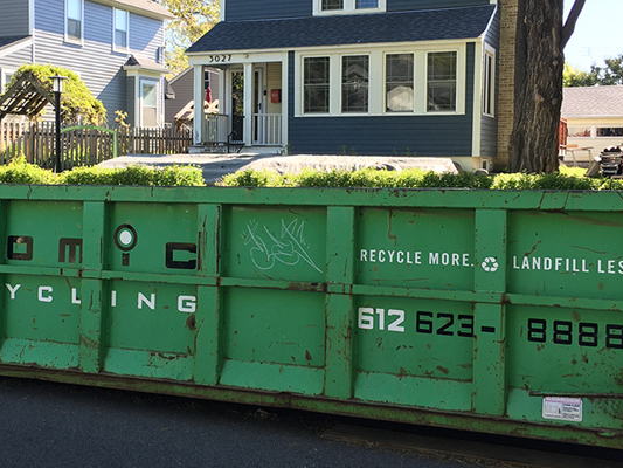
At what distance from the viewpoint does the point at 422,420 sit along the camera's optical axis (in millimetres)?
4853

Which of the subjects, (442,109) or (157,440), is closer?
(157,440)

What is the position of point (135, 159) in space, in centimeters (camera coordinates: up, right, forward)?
(157, -372, 1771)

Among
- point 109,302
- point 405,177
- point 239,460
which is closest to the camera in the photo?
point 239,460

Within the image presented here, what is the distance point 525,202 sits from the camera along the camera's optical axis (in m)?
4.68

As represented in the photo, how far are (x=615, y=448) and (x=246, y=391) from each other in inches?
83.0

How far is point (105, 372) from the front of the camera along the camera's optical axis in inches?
217

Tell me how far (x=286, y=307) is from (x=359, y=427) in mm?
874

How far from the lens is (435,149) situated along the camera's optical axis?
71.9 feet

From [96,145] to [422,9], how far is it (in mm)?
9290

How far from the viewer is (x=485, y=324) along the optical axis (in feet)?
15.6

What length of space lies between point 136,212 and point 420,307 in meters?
1.95

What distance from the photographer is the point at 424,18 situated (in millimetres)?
22167

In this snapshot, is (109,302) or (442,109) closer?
(109,302)

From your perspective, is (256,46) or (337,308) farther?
(256,46)

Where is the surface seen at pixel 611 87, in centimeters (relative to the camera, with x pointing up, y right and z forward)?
(946, 1927, 5688)

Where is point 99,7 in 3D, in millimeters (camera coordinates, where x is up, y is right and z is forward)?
(8766, -8175, 32311)

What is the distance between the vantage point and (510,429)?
470cm

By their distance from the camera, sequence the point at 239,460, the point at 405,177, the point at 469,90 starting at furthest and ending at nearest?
the point at 469,90 > the point at 405,177 > the point at 239,460

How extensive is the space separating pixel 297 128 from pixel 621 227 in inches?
723

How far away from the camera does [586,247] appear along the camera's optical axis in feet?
15.2

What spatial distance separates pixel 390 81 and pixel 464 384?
698 inches

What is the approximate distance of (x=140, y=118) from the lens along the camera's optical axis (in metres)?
34.5
